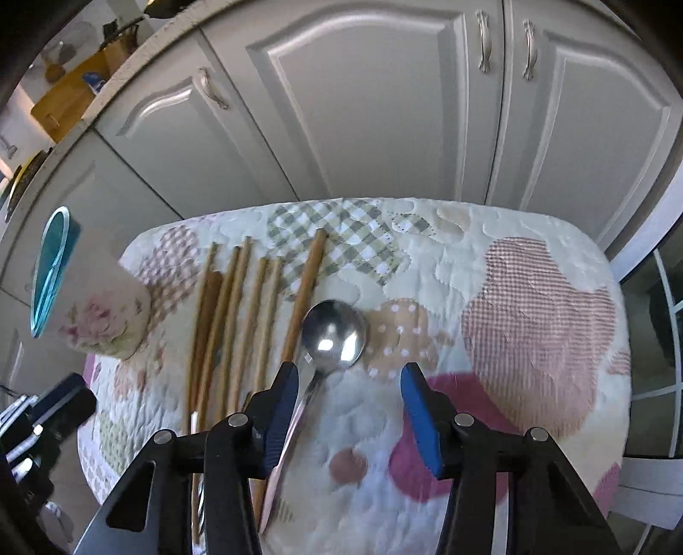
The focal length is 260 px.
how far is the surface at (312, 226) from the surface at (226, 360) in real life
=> 12.0 centimetres
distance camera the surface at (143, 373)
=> 19.2 centimetres
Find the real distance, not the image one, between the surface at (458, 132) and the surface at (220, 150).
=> 49.4 centimetres
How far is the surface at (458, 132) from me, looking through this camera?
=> 35.9 centimetres
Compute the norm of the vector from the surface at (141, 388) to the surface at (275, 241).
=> 19.1 centimetres
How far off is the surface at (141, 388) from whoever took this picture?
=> 18.6 centimetres
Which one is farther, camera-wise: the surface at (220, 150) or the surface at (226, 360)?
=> the surface at (220, 150)
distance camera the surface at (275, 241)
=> 20.2 centimetres
